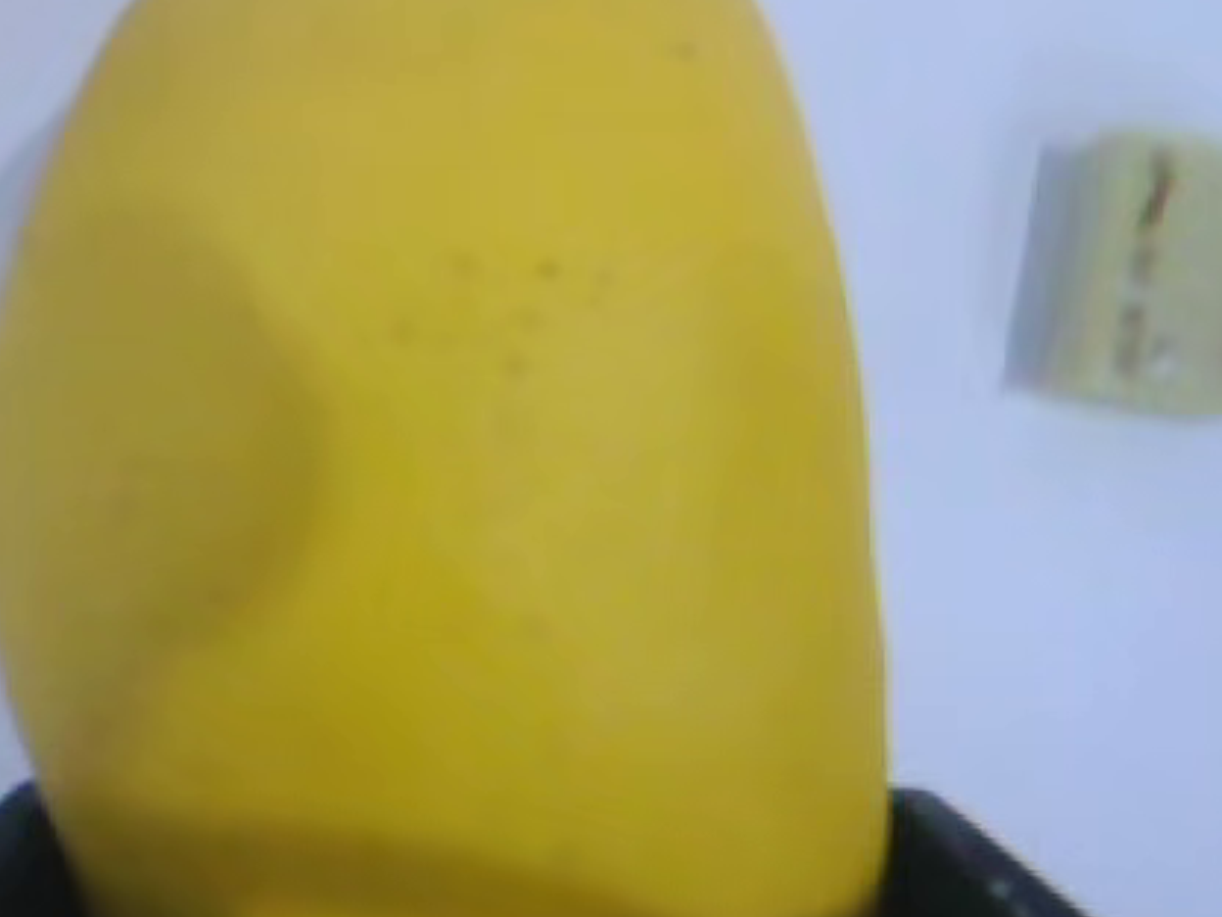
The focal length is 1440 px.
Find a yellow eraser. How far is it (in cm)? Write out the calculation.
Pixel: (1150, 321)
Endpoints: (1127, 408), (1175, 136)
Size in the image = √((1175 − 1127)² + (408 − 136)²) = 276 px
Physical size ≈ 3.3 cm
Distance = focal length × physical size / size in the image = 1440 × 3.3 / 276 = 17.2 cm
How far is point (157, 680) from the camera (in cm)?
8.9
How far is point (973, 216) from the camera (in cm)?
18.4
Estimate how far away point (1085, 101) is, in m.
0.184
